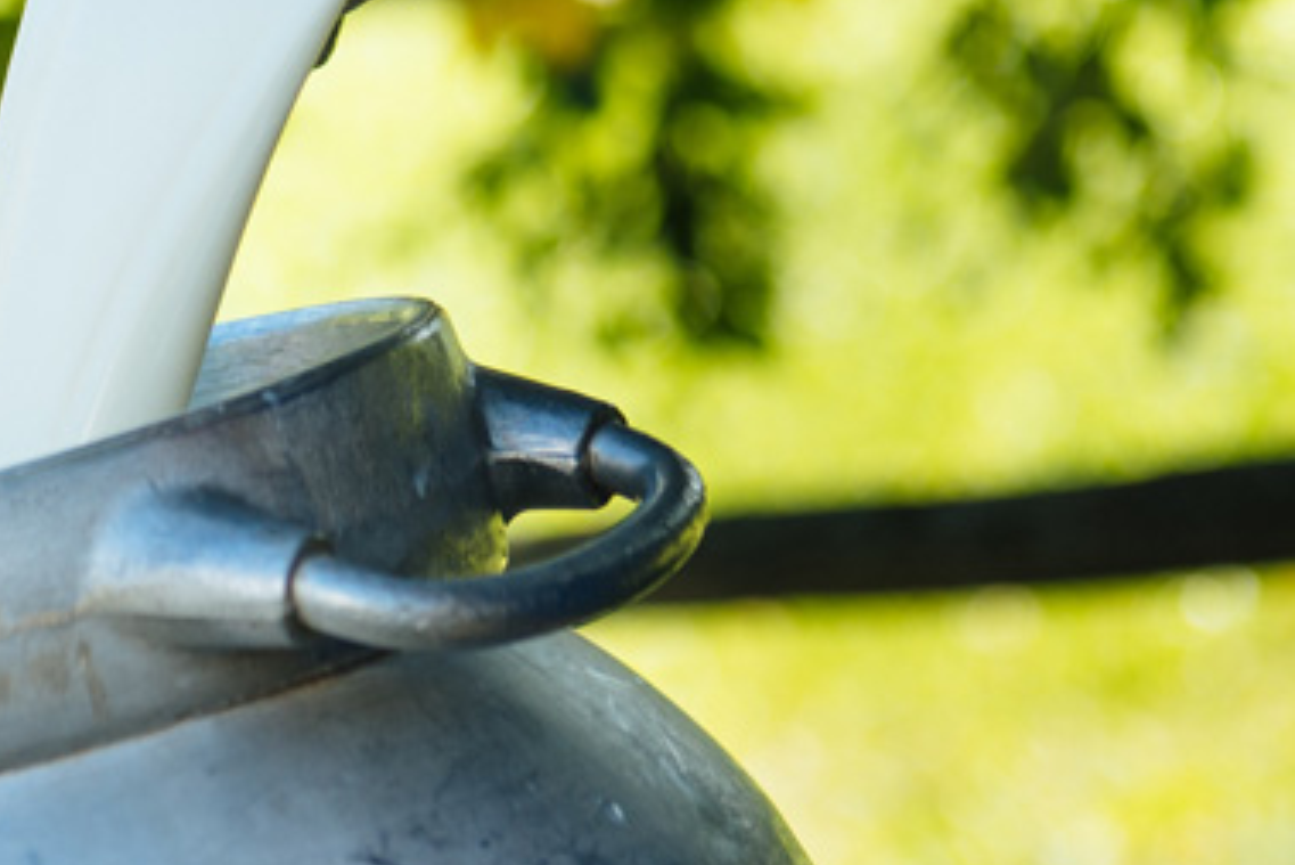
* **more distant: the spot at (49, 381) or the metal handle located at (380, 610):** the spot at (49, 381)
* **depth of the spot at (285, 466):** 88.4 centimeters
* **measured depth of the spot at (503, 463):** 95.5 centimeters
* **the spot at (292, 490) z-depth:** 88.5 centimeters
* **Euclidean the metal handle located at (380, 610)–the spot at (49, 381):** 17.3 centimeters
